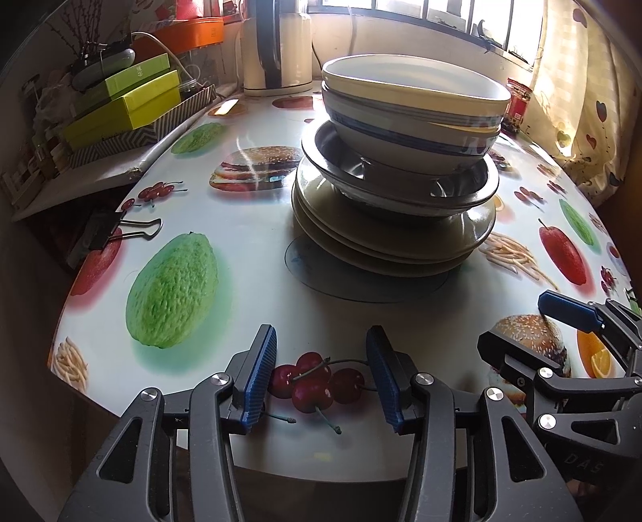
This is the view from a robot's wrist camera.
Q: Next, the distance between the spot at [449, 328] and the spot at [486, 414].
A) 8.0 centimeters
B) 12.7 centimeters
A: A
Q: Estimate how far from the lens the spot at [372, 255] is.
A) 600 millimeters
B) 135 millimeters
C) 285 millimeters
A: B
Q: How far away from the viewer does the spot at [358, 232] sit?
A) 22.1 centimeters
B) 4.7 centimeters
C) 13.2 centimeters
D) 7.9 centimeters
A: C
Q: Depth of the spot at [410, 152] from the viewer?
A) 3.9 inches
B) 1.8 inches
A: A
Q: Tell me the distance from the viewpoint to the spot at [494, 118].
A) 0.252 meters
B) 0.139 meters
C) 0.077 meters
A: C
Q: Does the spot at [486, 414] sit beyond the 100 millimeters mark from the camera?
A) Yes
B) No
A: B
